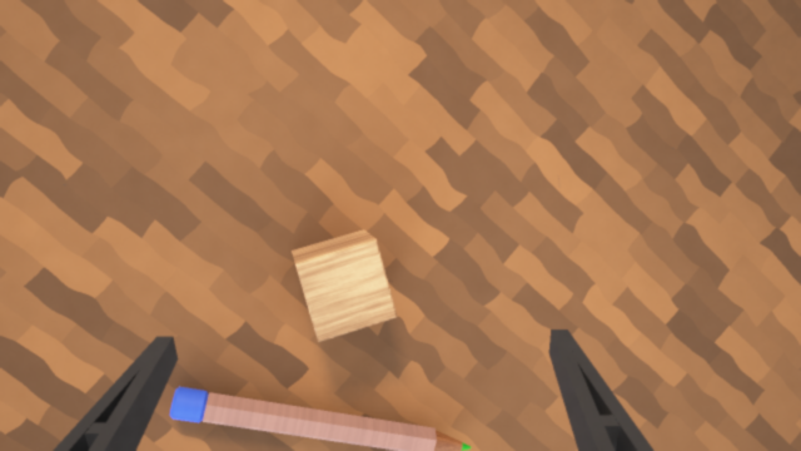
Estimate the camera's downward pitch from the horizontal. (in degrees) 76
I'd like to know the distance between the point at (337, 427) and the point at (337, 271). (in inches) 2.4
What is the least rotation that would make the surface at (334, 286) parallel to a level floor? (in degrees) 0
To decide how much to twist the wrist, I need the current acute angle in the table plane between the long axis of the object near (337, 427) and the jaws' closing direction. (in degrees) 15
